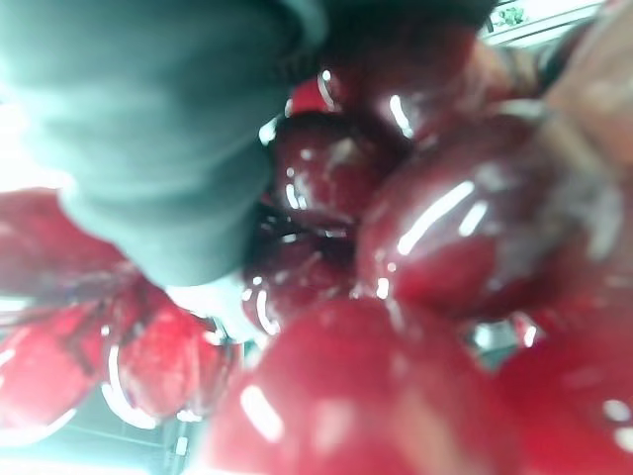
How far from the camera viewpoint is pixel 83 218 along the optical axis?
2.76 inches

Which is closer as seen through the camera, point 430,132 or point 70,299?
point 430,132

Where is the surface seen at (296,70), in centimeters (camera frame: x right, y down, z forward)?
(-0.1, -4.0, 6.8)

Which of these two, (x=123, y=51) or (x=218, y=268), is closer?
(x=123, y=51)

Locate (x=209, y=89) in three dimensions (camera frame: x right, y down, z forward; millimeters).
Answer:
(-16, -29, 56)

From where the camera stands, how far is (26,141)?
0.06m

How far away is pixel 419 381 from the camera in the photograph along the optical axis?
0.163 ft

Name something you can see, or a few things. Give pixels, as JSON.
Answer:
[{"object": "grapes", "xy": [414, 297]}]

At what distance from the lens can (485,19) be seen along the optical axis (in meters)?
0.06

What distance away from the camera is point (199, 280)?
0.08m

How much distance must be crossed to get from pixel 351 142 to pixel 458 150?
0.02 metres

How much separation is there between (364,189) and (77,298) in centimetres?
8.7

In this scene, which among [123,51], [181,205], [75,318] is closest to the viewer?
[123,51]

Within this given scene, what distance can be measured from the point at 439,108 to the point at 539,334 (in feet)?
0.16

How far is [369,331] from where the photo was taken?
54 millimetres

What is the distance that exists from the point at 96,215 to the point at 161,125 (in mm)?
28

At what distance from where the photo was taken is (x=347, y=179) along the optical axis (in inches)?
2.72

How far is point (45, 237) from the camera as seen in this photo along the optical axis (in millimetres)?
85
